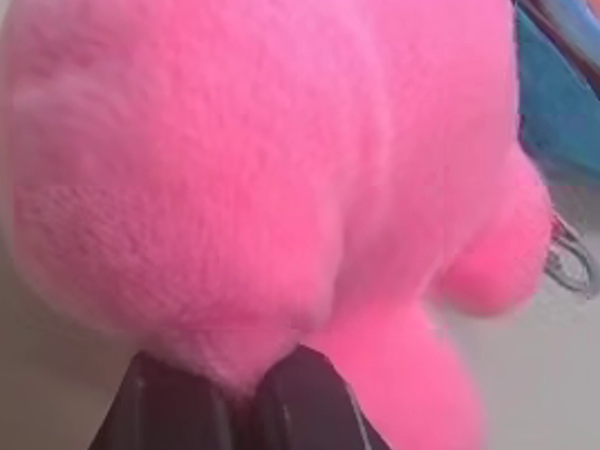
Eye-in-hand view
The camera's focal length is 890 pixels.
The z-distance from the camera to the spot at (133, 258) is 2.7 inches.
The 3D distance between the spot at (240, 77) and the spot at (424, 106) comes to 1.1 inches.
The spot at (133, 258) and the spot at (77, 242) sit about 0.2 inches from each other.
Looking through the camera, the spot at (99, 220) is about 2.7 inches away.
